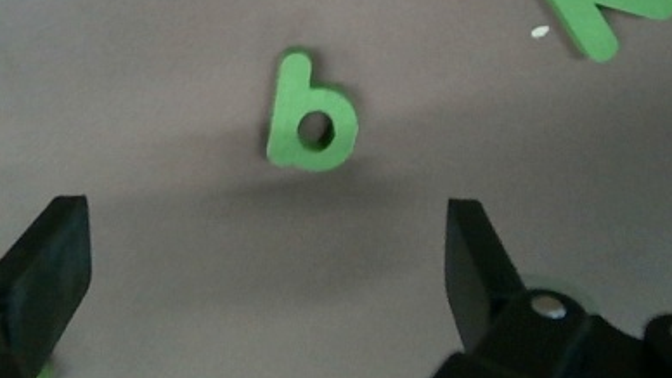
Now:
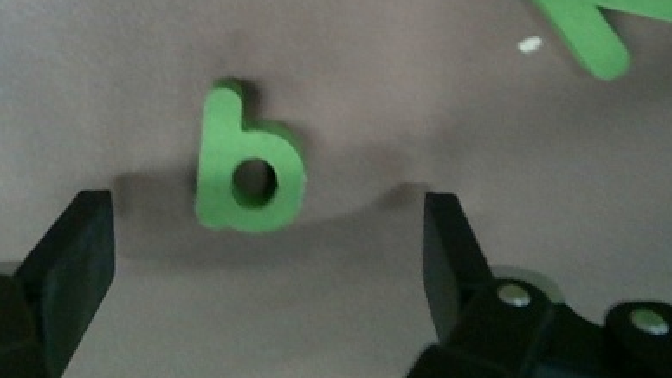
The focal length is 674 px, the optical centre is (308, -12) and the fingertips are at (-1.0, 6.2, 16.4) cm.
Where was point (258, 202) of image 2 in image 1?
[318, 146]
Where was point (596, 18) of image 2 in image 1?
[595, 13]
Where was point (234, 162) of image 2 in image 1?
[301, 113]
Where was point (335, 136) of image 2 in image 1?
[381, 96]
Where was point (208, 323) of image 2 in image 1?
[269, 244]
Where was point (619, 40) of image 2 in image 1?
[611, 32]
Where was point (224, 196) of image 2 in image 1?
[291, 140]
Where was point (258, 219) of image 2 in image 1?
[317, 160]
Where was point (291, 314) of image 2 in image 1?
[338, 239]
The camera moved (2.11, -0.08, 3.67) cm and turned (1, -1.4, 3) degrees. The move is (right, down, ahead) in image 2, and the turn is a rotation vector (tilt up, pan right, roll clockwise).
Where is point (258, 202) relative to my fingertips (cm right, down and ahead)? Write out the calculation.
In image 1: (318, 146)
Lens distortion: small
With the camera's turn undone = (318, 146) rotated by (-1, 1.4, -3) degrees = (343, 157)
Shift in x = 343 - 258 = 85 px
Pixels from centre = 343 - 308 = 35 px
Depth = (focal length * move right - pixels from centre * move ahead) / shift = (674 * 2.11 - 35 * 3.67) / 85 = (1422.14 - 128.45) / 85 = 1293.69 / 85 = 15.2 cm
Right of the camera = (x - centre x) * depth / focal length = (258 - 308) * 15.2 / 674 = -1.1 cm
Down from the camera = (y - centre y) * depth / focal length = (202 - (-12)) * 15.2 / 674 = 4.8 cm
From the fingertips = (right, down, depth) - fingertips = (-1.1, 4.8, 15.2) - (-1.0, 6.2, 16.4) = (-0.1, -1.4, -1.2) cm
Between the fingers? maybe
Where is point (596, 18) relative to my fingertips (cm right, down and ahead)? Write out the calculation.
In image 1: (595, 13)
Lens distortion: small
With the camera's turn undone = (595, 13) rotated by (-1, 1.4, -3) degrees = (616, 9)
Shift in x = 616 - 596 = 20 px
Pixels from centre = 616 - 308 = 308 px
Depth = (focal length * move right - pixels from centre * move ahead) / shift = (674 * 2.11 - 308 * 3.67) / 20 = (1422.14 - 1130.36) / 20 = 291.78 / 20 = 14.6 cm
Right of the camera = (x - centre x) * depth / focal length = (596 - 308) * 14.6 / 674 = 6.2 cm
Down from the camera = (y - centre y) * depth / focal length = (18 - (-12)) * 14.6 / 674 = 0.6 cm
From the fingertips = (right, down, depth) - fingertips = (6.2, 0.6, 14.6) - (-1.0, 6.2, 16.4) = (7.2, -5.6, -1.8) cm
Between the fingers? no
